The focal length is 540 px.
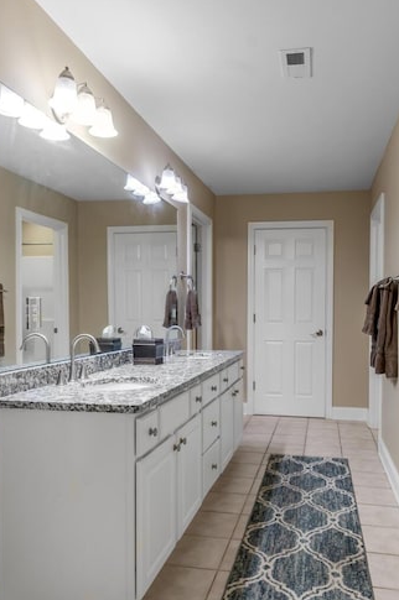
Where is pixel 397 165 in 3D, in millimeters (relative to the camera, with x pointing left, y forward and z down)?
(-1276, 3511, -854)

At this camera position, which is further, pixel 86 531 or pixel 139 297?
pixel 139 297

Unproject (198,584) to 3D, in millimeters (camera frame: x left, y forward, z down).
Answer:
(2, 2123, 1172)

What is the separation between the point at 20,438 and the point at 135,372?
99 centimetres

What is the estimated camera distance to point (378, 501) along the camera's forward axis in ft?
9.81

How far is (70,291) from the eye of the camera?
258cm

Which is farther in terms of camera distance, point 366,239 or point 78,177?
point 366,239

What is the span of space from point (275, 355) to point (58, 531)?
3960mm

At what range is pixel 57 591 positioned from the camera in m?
1.81

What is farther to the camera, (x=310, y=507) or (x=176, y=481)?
(x=310, y=507)

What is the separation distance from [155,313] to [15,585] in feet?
6.39

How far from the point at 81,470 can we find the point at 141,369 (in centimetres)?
119

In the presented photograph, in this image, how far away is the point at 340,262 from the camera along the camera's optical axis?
5.41m

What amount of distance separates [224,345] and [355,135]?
8.41ft

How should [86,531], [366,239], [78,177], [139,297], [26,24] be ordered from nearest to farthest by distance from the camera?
[86,531]
[26,24]
[78,177]
[139,297]
[366,239]

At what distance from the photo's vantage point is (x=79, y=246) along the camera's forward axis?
8.97 ft

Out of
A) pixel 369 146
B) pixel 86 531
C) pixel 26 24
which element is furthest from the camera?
pixel 369 146

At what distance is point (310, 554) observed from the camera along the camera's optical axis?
2.34 m

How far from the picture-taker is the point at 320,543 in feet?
8.05

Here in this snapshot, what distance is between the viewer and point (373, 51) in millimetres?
2642

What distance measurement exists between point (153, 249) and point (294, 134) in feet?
4.22

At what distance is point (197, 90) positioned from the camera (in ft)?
10.3

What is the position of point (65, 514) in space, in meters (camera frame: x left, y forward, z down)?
(0.46, 1.81, 0.74)
